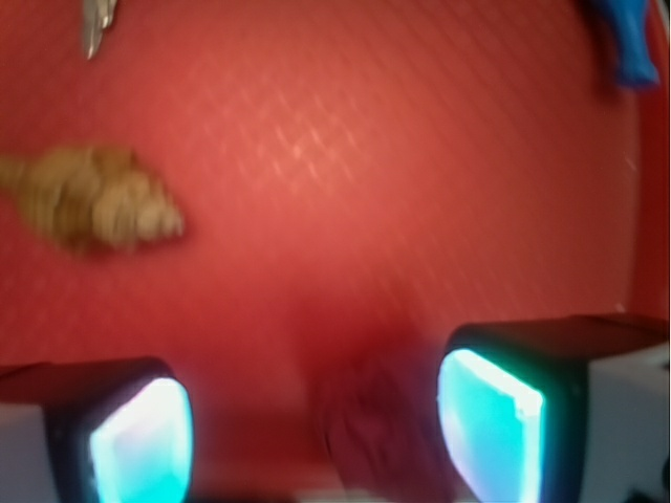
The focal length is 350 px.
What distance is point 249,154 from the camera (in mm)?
116

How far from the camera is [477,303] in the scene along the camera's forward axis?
0.409 ft

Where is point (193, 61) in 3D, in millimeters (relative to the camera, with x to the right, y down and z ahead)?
(-42, -65, 112)

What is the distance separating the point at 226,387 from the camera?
120 millimetres

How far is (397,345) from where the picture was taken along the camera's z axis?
0.406 feet

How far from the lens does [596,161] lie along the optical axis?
0.125 m

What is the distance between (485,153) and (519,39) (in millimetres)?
46

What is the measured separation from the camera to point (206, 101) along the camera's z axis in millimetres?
113

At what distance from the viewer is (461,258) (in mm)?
124

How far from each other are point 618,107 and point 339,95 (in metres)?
0.111

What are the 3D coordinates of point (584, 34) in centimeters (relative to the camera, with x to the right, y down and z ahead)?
(10.3, -8.7, 12.0)

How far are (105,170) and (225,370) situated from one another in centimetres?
7.4

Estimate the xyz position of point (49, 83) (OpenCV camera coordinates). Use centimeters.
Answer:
(-9.2, -5.9, 10.8)

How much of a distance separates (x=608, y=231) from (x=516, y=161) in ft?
0.158

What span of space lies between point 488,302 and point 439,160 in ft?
0.178

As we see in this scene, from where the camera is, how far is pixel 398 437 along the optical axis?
0.124 m

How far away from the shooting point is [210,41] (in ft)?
0.368

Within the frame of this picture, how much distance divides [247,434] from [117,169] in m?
0.097
